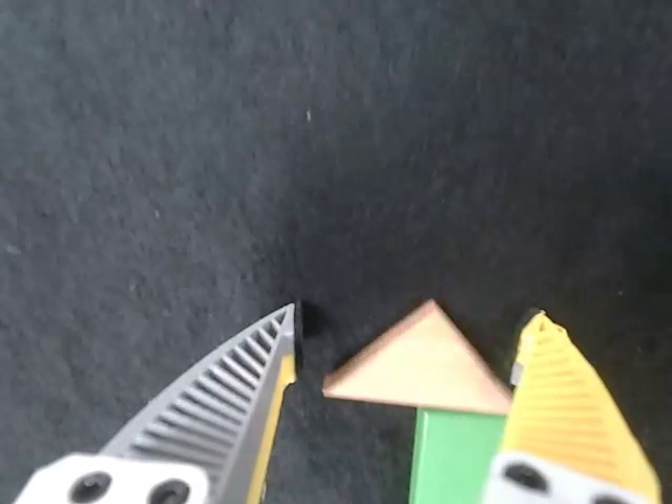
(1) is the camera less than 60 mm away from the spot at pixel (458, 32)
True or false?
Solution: False.
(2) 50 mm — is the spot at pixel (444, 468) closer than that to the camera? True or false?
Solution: False.
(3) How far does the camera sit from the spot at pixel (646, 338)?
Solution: Approx. 106 mm.
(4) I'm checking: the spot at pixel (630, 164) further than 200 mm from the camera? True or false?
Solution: False.
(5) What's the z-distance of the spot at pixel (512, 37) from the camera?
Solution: Approx. 90 mm.
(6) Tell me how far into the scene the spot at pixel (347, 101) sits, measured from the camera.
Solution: Approx. 95 mm.
